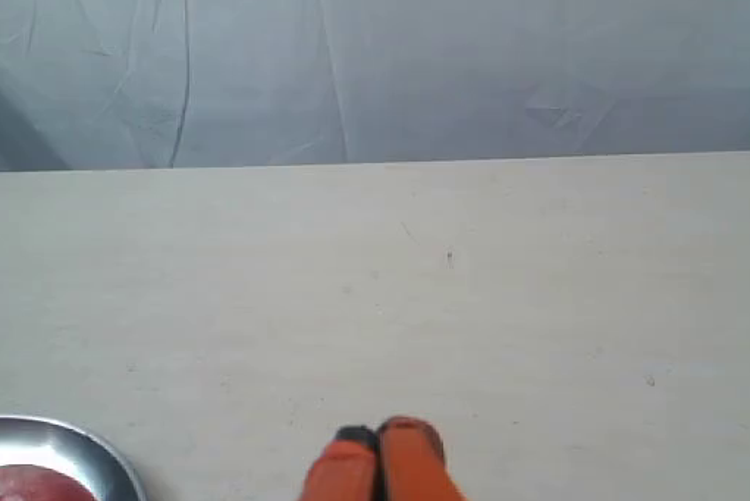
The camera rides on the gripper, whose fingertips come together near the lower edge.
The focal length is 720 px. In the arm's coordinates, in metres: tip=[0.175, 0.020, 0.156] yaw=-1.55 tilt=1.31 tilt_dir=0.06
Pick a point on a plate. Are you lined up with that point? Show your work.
Plate: at (121, 485)
Spot straight below the gripper: below the picture
Error right in the picture ≈ -0.157 m
Error up in the picture ≈ 0.165 m
Picture right, in the arm's axes = (cos(yaw), sin(yaw)) = (cos(-1.55), sin(-1.55)) = (0.021, -1.000)
Picture up, in the arm's axes = (-sin(yaw), cos(yaw)) = (1.000, 0.021)
Move = error right * picture right + error up * picture up = -0.157 * (0.021, -1.000) + 0.165 * (1.000, 0.021) = (0.162, 0.160) m
Target = tip + move = (0.175, 0.020) + (0.162, 0.160) = (0.337, 0.180) m
Distance to move = sqrt(0.162^2 + 0.160^2) = 0.228 m
Lined up (within 0.02 m)? 0.228 >= 0.02, so no
